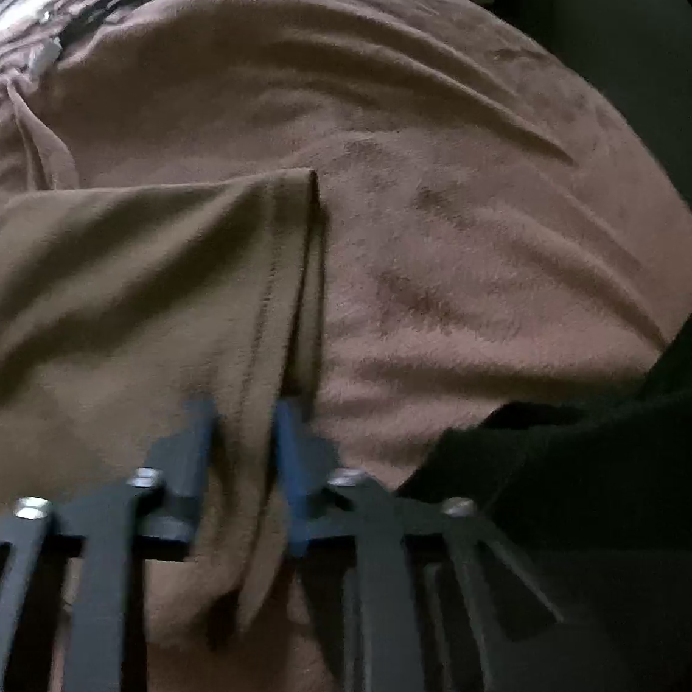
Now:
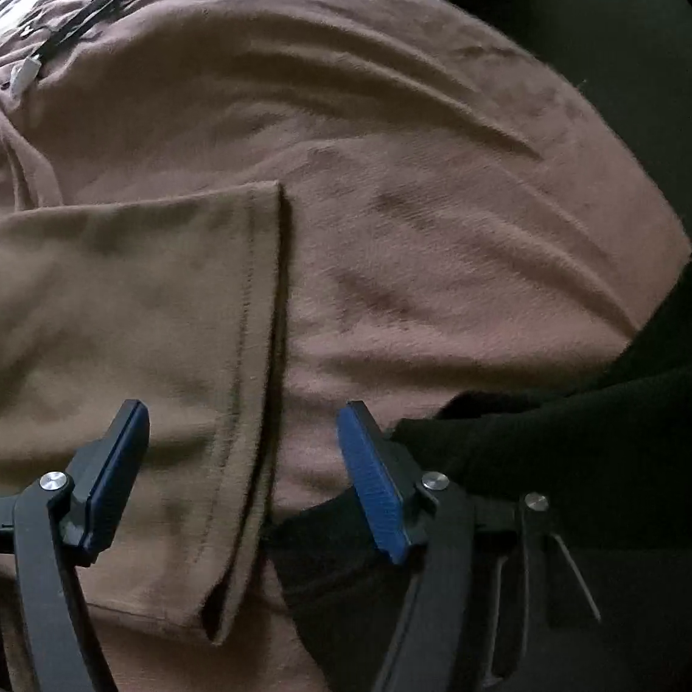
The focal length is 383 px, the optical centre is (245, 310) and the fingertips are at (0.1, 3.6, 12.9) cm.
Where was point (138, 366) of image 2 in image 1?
[149, 359]
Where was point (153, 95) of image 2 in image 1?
[181, 79]
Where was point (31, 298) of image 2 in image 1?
[41, 285]
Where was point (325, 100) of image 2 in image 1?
[363, 91]
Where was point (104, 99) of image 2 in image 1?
[128, 82]
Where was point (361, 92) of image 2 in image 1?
[399, 86]
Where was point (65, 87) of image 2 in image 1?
[87, 70]
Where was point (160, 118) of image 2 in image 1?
[190, 103]
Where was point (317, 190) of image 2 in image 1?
[356, 183]
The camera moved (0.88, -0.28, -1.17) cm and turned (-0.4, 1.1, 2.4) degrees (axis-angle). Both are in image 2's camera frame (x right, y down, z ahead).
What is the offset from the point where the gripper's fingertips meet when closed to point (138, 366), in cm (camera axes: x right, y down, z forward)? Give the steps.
In image 1: (149, 359)
Lens distortion: too large to triangulate
Estimated depth ≈ 16.1 cm
Right of the camera ≈ -4.7 cm
Down from the camera ≈ 2.4 cm
Offset = (right, down, depth) − fingertips = (-4.7, 2.4, 16.1) − (0.1, 3.6, 12.9) = (-4.8, -1.2, 3.2) cm
Between the fingers? no
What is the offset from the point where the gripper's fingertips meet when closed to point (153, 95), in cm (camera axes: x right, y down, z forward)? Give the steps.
In image 1: (181, 79)
Lens distortion: too large to triangulate
Estimated depth ≈ 19.2 cm
Right of the camera ≈ -5.4 cm
Down from the camera ≈ -12.5 cm
Offset = (right, down, depth) − fingertips = (-5.4, -12.5, 19.2) − (0.1, 3.6, 12.9) = (-5.5, -16.1, 6.3) cm
Between the fingers? no
